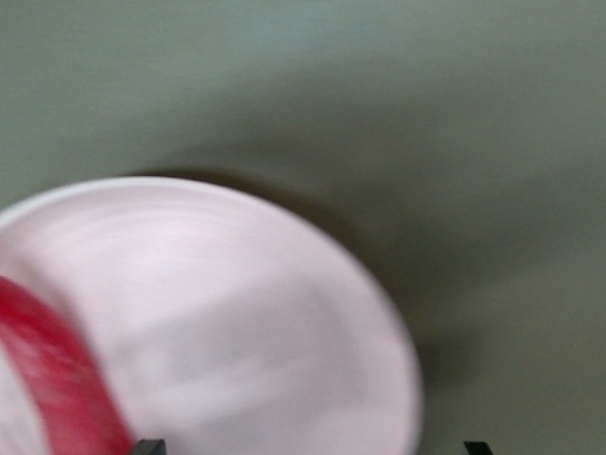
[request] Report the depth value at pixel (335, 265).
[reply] Looks like 19.0 cm.
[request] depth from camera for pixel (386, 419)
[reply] I'd estimate 21.0 cm.
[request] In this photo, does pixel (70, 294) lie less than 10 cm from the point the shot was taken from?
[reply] No
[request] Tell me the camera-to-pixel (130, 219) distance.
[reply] About 20.0 cm.
